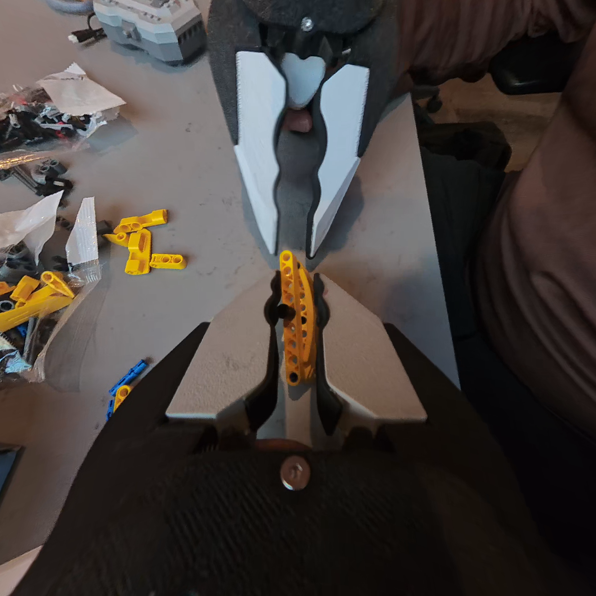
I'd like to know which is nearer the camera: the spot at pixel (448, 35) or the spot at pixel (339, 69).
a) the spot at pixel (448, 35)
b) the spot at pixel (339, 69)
b)
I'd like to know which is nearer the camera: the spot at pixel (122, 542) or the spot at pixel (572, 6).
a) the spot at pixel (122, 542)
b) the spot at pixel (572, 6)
a)
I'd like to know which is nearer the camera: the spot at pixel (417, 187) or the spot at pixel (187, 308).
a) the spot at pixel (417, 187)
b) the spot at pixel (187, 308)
b)
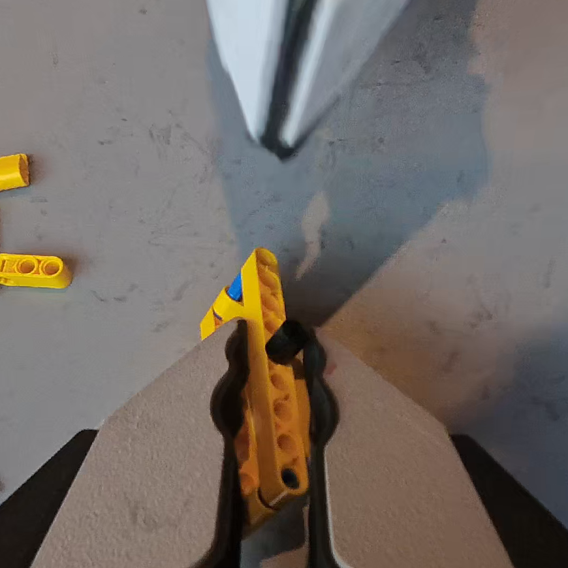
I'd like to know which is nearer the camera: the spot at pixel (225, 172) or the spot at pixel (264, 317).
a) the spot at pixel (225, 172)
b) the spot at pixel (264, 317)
b)
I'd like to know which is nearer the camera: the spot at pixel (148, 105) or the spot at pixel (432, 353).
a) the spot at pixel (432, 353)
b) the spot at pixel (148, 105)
a)
